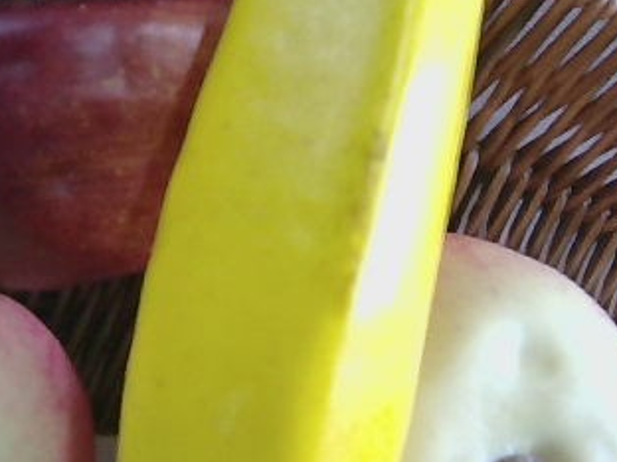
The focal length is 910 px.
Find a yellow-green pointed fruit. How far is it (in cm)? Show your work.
Pixel: (311, 186)
Edge pixels: (164, 201), (439, 247)
Apparent size = sqrt((439 - 164)^2 + (247 - 201)^2) = 279 px
Actual size ≈ 3.8 cm
Depth = focal length * actual size / apparent size = 910 * 3.8 / 279 = 12.4 cm
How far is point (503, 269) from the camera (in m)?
0.16
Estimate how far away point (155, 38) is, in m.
0.16
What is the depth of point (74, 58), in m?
0.16
